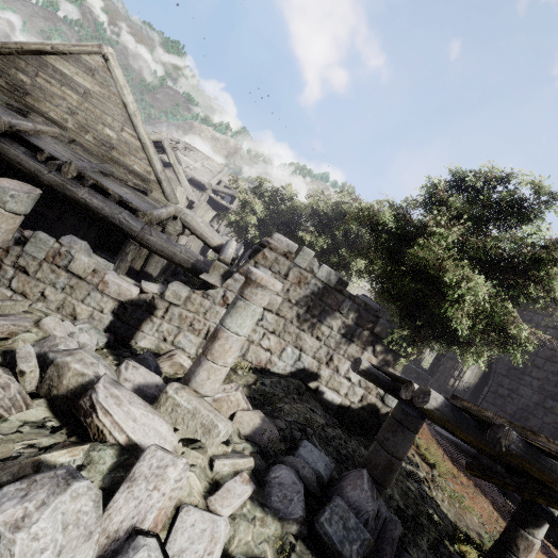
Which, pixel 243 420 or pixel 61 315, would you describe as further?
pixel 61 315

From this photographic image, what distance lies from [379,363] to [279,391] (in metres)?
2.86

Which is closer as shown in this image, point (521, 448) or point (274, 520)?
point (521, 448)

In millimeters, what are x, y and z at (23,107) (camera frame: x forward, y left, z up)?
(10330, 7918, 5358)

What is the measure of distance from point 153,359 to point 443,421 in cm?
481

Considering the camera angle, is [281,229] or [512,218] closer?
[512,218]

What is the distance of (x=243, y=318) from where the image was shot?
510cm

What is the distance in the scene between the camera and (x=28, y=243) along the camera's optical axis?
261 inches

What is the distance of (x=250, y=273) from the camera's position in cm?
515

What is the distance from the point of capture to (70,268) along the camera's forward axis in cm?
682

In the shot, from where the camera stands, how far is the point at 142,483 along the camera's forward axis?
11.2 ft

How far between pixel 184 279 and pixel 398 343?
36.2 feet

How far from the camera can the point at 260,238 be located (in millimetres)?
23625

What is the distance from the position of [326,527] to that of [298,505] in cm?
40

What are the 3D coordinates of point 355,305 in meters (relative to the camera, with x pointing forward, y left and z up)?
(8.34, -1.86, -0.62)

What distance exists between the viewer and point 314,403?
309 inches

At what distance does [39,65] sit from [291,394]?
12420 mm

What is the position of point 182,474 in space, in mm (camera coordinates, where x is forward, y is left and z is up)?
(3586, 974, -1967)

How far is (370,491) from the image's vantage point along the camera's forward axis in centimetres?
506

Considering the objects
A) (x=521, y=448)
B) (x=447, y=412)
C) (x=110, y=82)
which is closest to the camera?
(x=521, y=448)

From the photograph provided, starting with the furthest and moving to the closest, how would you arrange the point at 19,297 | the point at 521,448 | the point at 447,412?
the point at 19,297 → the point at 447,412 → the point at 521,448

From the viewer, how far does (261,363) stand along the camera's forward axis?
8.05 meters

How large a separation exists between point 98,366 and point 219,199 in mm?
27544
